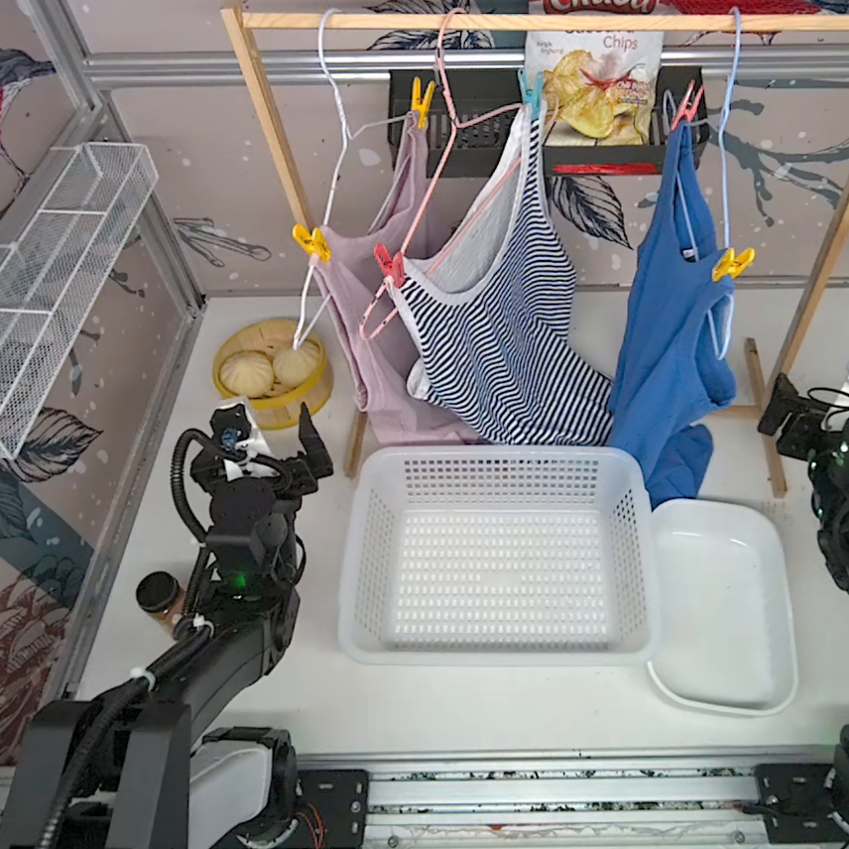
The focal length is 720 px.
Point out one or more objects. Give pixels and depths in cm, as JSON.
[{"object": "white wire hanger", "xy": [301, 330], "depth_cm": 64.3}, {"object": "yellow clothespin", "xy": [318, 246], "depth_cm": 64.9}, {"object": "pink tank top", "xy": [371, 309], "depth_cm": 67.4}, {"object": "white plastic tray", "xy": [727, 559], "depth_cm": 92.1}, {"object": "red clothespin on blue top", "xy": [689, 108], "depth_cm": 79.7}, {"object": "white perforated basket", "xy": [545, 547], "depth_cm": 93.7}]
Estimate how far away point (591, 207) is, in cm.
119.7
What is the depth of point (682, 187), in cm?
81.0
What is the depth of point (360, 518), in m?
0.86
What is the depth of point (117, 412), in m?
1.12
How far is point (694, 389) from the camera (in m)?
0.78
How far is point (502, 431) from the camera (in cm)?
92.1
